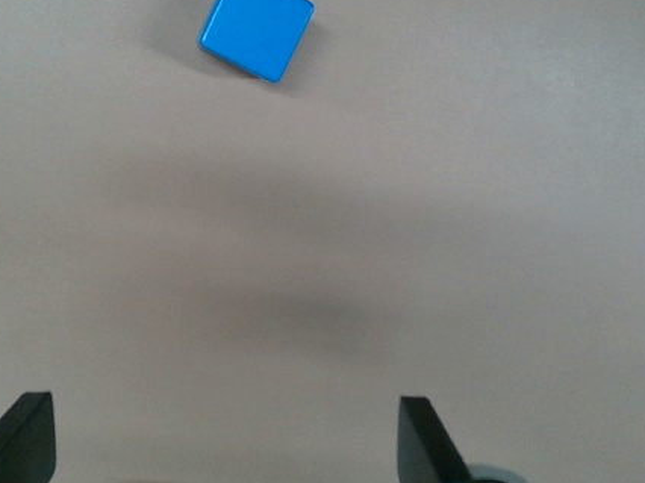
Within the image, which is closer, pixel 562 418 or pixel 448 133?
pixel 448 133

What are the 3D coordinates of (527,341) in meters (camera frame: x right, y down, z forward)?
(0.162, 0.078, 0.486)

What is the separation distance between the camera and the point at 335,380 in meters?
0.453

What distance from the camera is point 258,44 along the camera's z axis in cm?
31.5

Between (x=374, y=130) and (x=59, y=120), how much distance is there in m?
0.205

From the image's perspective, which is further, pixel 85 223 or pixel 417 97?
pixel 417 97

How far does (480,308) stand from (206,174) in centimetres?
23.4

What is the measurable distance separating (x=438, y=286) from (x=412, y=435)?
320 mm

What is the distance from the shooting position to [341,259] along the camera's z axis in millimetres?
423

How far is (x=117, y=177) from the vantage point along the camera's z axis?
0.365 metres

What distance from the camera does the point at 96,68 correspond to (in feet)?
1.120

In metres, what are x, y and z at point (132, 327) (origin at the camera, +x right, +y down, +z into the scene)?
(-0.131, 0.060, 0.400)

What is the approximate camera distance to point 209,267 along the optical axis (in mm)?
400

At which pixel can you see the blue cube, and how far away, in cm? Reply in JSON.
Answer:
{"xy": [258, 23], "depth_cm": 31.1}

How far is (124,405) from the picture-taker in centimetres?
41.7

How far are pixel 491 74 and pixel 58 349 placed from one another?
1.155 ft

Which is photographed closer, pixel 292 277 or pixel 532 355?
pixel 292 277

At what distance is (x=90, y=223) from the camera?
370 millimetres
